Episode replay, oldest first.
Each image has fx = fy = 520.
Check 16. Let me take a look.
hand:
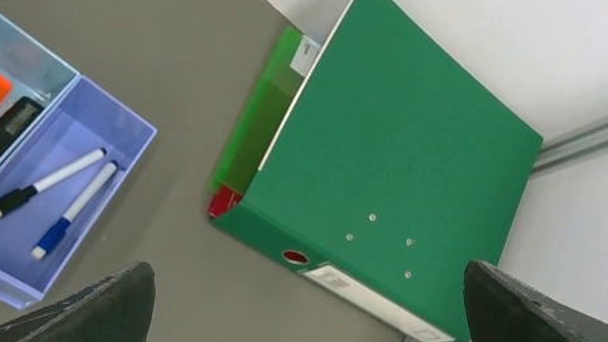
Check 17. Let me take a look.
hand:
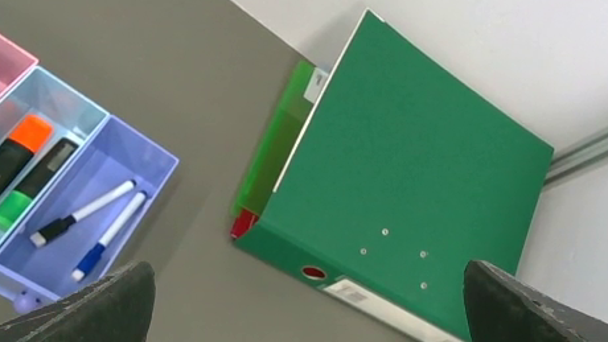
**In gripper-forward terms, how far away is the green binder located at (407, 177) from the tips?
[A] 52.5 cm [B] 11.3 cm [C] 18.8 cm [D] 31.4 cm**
D

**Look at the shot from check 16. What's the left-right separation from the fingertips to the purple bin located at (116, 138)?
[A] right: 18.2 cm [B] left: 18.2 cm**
B

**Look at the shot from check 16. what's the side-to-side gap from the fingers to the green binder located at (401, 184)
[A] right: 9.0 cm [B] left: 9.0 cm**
A

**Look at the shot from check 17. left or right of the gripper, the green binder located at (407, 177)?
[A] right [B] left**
A

